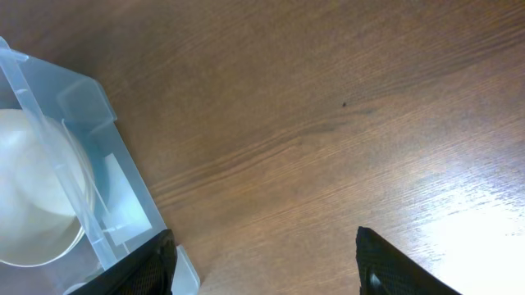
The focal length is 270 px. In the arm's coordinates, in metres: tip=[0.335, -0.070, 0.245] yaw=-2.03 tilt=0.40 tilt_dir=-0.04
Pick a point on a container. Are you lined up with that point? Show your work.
Container: pixel (57, 94)
Spot straight below the gripper: (294, 162)
Offset right in the image ~ -0.264 m
Offset up in the image ~ 0.079 m
Image right, in the arm's axes = (cos(yaw), sin(yaw)) = (cos(-2.03), sin(-2.03)) = (-0.443, -0.896)
Image up, in the arm's axes = (-sin(yaw), cos(yaw)) = (0.896, -0.443)
Move = offset right * image right + offset up * image up = -0.264 * (-0.443, -0.896) + 0.079 * (0.896, -0.443) = (0.188, 0.202) m
New position = tip + move = (0.335, -0.070) + (0.188, 0.202) = (0.523, 0.132) m
Distance to move = sqrt(0.188**2 + 0.202**2) = 0.276 m
Lined up (within 0.02 m)? 0.276 >= 0.02, so no
